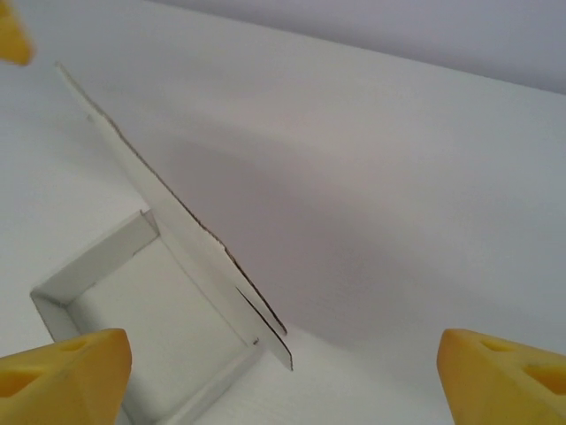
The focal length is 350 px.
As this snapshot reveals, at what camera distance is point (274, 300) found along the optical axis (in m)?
0.294

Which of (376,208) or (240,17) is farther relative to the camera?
(240,17)

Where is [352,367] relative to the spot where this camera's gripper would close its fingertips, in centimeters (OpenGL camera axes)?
(5.1, -8.3, -16.9)

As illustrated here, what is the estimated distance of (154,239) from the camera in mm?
328

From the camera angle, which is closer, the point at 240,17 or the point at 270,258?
the point at 270,258

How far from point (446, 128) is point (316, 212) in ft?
0.628

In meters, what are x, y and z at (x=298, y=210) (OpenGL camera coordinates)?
(0.014, 0.002, -0.342)

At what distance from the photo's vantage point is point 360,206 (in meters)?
0.343

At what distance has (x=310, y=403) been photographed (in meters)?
0.250

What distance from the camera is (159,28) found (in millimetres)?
532

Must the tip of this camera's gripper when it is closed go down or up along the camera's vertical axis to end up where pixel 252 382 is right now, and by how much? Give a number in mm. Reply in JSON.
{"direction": "down", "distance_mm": 92}

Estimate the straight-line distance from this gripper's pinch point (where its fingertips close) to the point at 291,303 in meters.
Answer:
0.202

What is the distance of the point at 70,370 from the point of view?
6.9 cm

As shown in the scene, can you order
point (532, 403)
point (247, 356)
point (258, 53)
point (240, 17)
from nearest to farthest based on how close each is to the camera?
point (532, 403) < point (247, 356) < point (258, 53) < point (240, 17)

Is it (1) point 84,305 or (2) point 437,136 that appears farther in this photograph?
(2) point 437,136

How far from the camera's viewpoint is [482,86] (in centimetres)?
43.6

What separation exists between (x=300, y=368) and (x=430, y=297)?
124 mm

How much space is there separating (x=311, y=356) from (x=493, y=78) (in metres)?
0.456

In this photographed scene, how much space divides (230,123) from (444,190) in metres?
0.250

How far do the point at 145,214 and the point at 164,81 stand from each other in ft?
0.744

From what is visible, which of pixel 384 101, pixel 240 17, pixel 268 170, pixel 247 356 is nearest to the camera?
pixel 247 356

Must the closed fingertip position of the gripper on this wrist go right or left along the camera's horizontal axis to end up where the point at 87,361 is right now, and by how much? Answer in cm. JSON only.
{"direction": "left", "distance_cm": 4.4}

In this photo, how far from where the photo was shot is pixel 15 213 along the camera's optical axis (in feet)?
1.143

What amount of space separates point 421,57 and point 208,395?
0.506 m

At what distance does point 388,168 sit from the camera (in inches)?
14.48

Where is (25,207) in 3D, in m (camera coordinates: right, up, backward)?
(-0.267, 0.005, -0.352)

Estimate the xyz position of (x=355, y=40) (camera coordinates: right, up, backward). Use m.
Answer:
(0.108, 0.261, -0.521)
